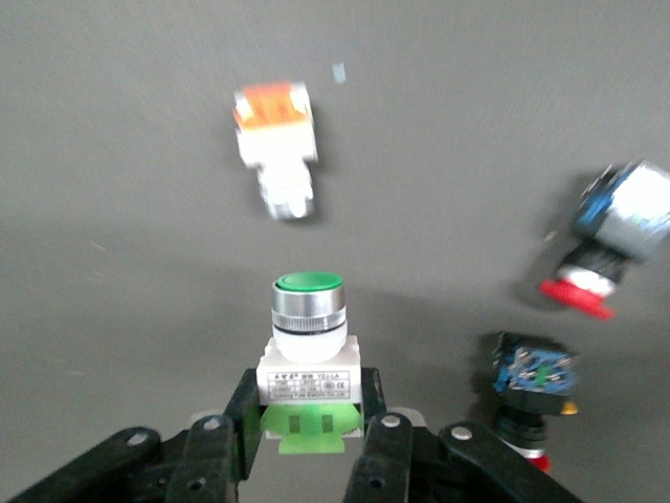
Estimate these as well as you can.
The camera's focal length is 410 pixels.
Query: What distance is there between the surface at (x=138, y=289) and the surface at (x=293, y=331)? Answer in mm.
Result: 153 millimetres or so.
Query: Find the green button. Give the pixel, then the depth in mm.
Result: (x=309, y=351), 145 millimetres
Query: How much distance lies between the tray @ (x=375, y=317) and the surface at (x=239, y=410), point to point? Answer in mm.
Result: I can't tell, because I don't see any tray.
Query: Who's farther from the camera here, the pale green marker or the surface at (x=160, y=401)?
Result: I can't see the pale green marker here.
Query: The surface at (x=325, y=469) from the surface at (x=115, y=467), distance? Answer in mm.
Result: 202 millimetres
